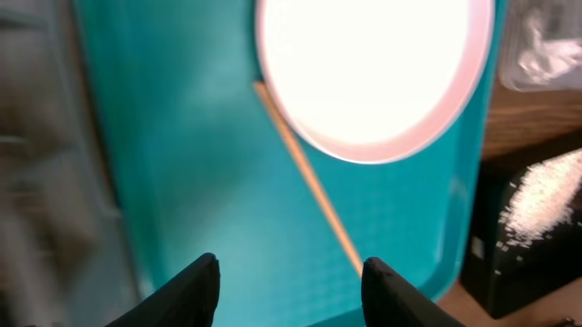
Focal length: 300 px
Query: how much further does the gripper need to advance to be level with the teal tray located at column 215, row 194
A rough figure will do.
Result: 11 cm
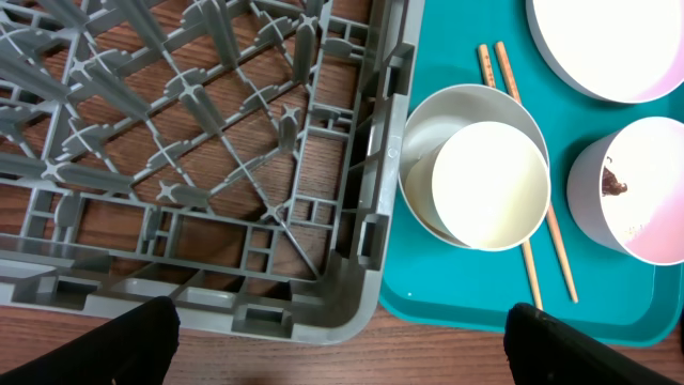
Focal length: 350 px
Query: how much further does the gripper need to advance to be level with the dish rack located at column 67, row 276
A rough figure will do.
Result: 7 cm
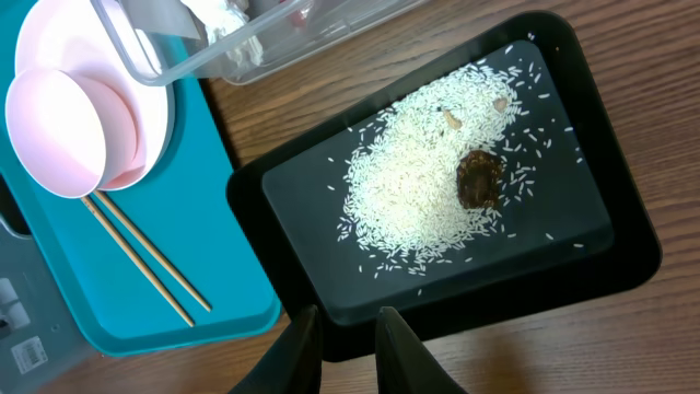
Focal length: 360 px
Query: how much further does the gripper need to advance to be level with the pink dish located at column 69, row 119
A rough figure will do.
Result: 29 cm
